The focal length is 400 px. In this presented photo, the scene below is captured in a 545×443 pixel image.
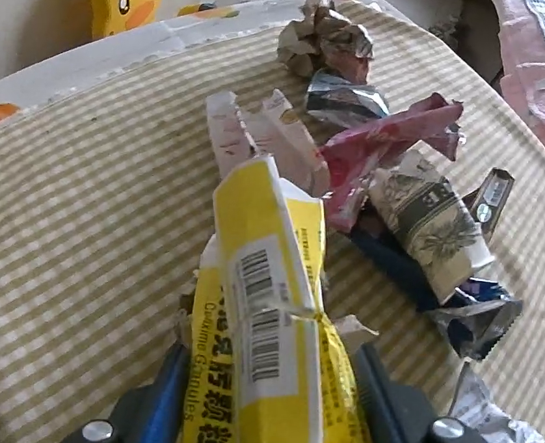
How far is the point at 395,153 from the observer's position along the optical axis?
0.791ft

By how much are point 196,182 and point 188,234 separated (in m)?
0.038

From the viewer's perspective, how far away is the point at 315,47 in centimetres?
29.2

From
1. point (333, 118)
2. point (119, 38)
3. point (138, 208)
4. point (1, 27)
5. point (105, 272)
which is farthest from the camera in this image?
point (1, 27)

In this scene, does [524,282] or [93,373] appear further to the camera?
[524,282]

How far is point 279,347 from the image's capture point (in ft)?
0.298

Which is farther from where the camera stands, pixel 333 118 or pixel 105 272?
pixel 333 118

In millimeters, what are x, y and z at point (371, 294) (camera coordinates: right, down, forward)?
(60, 44, 236)

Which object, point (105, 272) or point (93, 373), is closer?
point (93, 373)

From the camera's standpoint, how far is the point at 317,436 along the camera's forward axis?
0.078m

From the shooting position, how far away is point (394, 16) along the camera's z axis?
1.456ft

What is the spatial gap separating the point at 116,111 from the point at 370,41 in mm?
202

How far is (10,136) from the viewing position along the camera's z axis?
229mm

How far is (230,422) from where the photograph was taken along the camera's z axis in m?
0.089

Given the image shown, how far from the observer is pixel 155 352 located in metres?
0.188

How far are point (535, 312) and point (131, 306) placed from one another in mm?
292

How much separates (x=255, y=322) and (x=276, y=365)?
0.012 m

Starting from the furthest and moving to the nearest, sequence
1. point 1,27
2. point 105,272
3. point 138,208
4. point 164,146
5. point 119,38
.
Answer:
point 1,27 > point 119,38 > point 164,146 > point 138,208 > point 105,272

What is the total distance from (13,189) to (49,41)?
0.488m

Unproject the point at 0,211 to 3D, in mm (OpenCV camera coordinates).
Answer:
(-165, -9, 202)

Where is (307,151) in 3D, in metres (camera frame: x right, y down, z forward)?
(0.019, -0.039, 0.218)

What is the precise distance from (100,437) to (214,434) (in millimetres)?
30

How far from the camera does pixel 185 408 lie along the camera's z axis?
0.094 metres
